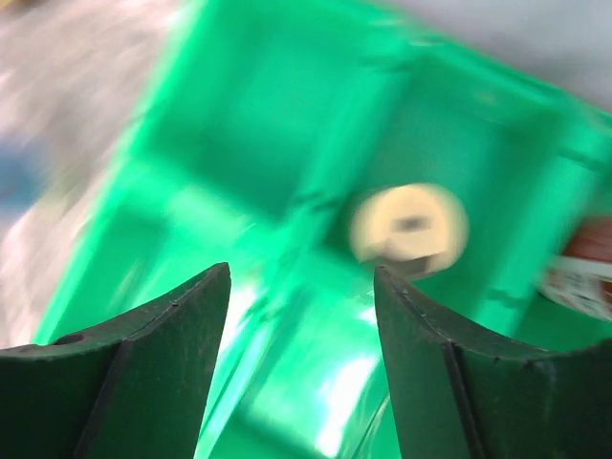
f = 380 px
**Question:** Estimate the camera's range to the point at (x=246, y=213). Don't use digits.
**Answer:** Nine inches

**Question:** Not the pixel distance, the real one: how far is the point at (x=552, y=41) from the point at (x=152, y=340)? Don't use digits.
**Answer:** Twelve inches

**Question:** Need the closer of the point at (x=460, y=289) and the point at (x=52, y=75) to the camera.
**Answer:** The point at (x=460, y=289)

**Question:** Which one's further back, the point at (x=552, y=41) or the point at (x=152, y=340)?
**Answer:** The point at (x=552, y=41)

